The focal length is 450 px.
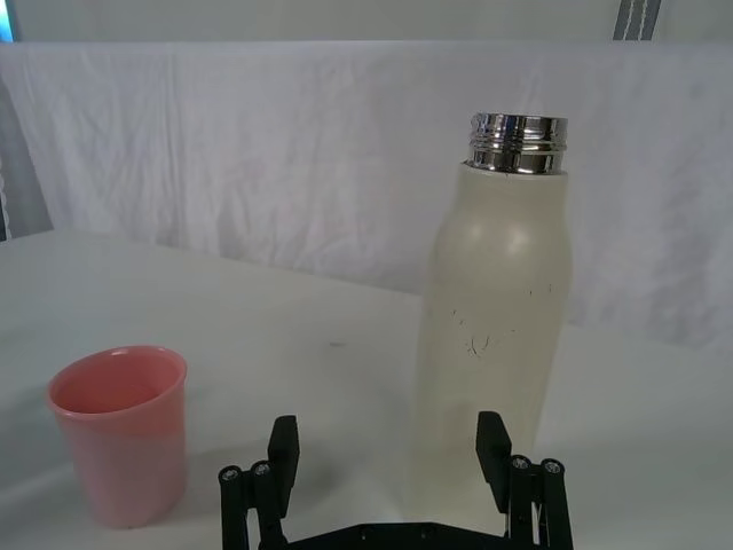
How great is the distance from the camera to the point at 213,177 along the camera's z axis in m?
0.711

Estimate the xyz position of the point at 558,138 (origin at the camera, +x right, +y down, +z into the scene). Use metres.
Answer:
(0.076, -0.058, 0.181)

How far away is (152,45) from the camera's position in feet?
2.243

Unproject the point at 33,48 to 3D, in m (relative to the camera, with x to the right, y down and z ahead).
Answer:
(-0.578, -0.400, 0.766)

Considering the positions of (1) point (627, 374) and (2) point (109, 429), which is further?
(1) point (627, 374)

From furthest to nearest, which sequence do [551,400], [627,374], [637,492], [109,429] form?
[627,374]
[551,400]
[637,492]
[109,429]

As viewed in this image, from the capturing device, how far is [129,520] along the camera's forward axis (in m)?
0.247

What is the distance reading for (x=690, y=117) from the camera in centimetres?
46.8

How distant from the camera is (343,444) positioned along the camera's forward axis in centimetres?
32.4

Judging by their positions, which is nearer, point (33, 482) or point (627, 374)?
point (33, 482)

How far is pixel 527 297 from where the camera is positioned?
0.606ft

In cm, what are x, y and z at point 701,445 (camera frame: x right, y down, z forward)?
(25.4, 12.6, 34.4)

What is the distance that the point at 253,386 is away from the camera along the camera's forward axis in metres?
0.386

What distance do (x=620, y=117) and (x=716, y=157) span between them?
0.345ft

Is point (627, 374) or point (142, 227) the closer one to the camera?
point (627, 374)

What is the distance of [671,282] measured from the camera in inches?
20.58

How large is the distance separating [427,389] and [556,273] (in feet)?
0.273

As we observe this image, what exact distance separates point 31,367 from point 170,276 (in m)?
0.239

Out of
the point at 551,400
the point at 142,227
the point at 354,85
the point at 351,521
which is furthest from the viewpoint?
the point at 142,227

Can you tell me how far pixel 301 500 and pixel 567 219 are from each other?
43.8cm

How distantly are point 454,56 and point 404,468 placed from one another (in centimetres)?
46.2

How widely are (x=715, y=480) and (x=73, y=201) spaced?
100.1 centimetres

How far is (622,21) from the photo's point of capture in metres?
0.625
